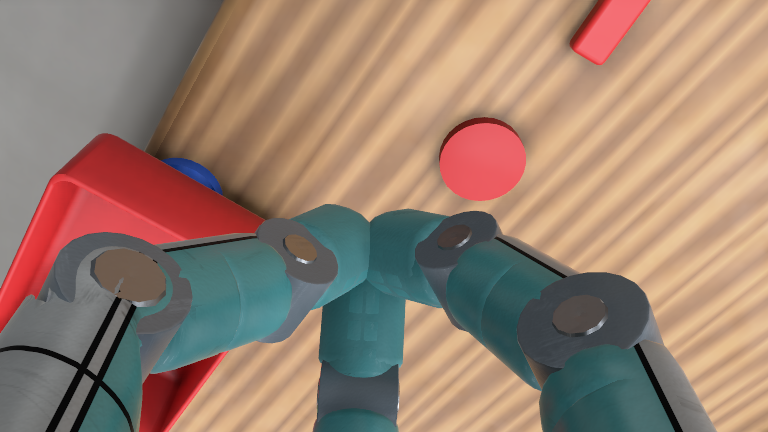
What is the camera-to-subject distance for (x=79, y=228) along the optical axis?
33.9 centimetres

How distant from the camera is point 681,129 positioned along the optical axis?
314 millimetres

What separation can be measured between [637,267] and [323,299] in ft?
0.95

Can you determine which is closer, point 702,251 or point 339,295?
point 339,295

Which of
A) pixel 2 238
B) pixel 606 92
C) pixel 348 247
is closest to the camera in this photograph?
pixel 348 247

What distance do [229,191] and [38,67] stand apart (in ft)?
3.12

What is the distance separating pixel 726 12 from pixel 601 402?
27.8 centimetres

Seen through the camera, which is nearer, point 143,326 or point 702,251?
point 143,326

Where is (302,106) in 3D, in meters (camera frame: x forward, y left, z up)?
(0.313, 0.041, 0.055)

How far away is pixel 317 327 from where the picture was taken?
38.6 cm

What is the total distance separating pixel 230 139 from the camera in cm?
32.3

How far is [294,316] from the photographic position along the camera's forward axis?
10.8 centimetres

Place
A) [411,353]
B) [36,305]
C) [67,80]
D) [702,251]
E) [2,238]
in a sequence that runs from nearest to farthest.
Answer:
[36,305]
[702,251]
[411,353]
[67,80]
[2,238]

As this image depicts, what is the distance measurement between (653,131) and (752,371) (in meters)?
0.19

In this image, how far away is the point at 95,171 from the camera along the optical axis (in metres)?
0.28

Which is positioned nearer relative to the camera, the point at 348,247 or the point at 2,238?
the point at 348,247

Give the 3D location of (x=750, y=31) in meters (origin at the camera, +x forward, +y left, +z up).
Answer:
(0.288, -0.170, 0.086)

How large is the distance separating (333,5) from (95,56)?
943mm

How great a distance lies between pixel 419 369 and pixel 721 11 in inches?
10.30

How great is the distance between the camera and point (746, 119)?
0.31 metres

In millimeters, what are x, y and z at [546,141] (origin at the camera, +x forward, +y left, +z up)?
(319, -84, 38)

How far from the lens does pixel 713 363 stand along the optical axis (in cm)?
39.2

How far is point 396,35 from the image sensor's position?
0.964 feet
